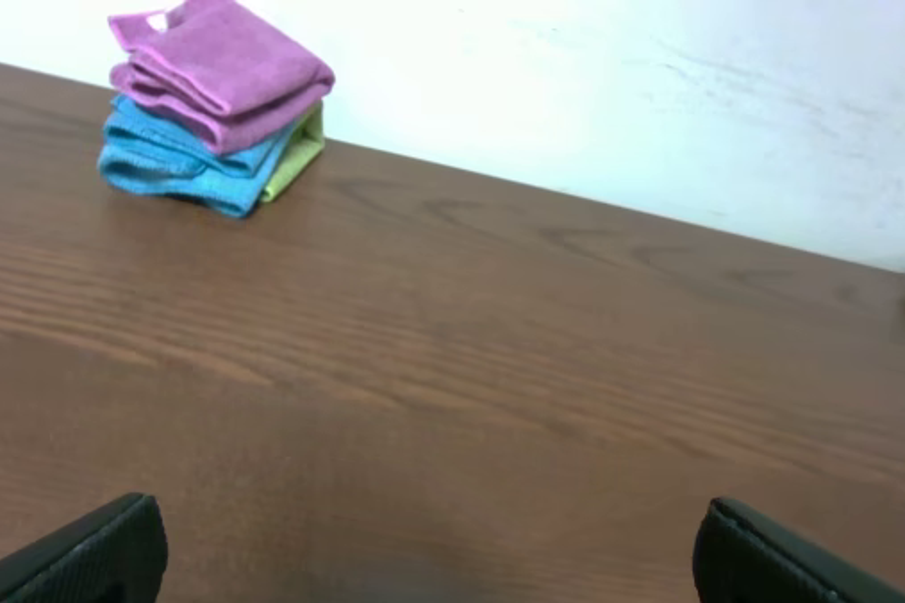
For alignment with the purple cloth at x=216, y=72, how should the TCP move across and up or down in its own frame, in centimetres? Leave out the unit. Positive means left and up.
[14.8, 5.2]
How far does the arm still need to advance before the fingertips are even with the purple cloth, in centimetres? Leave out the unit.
37.3
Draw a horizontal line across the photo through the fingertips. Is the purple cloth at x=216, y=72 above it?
yes
